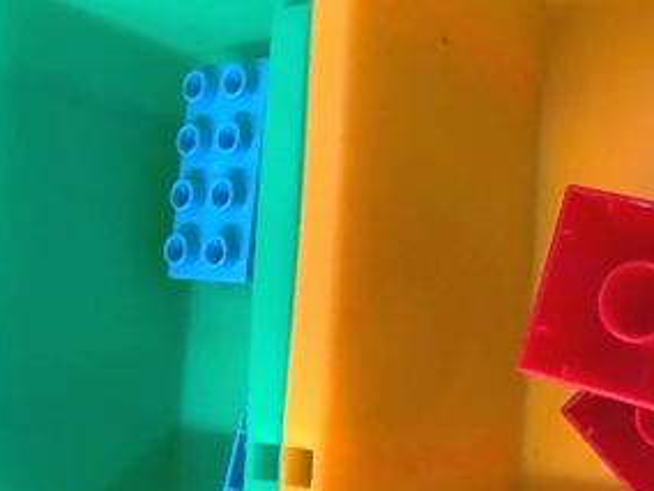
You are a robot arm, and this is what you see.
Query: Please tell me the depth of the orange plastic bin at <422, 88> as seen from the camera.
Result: About 182 millimeters from the camera.
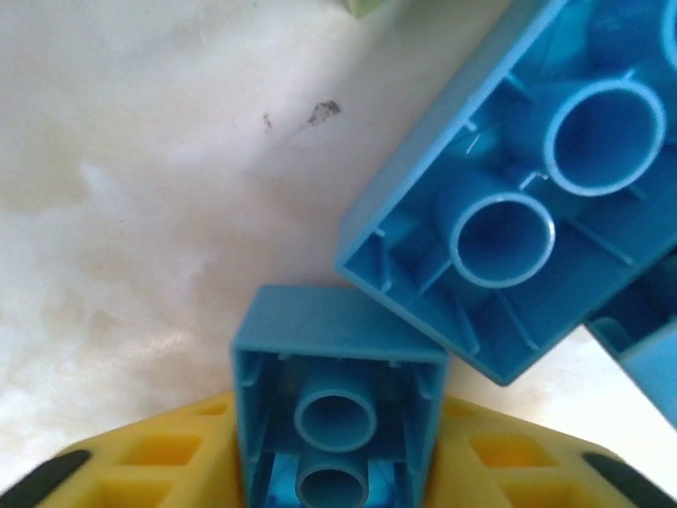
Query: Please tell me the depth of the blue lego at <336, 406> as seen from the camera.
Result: About 74 millimeters from the camera.
